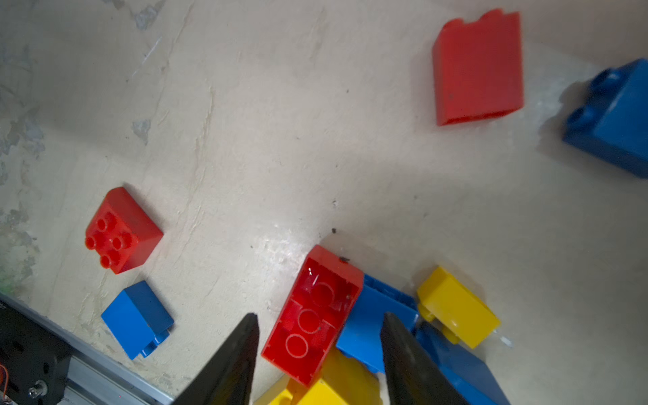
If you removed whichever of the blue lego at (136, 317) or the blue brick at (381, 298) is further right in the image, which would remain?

the blue lego

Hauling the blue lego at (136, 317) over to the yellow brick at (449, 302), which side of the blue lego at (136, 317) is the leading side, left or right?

right

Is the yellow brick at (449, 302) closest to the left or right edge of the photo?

right

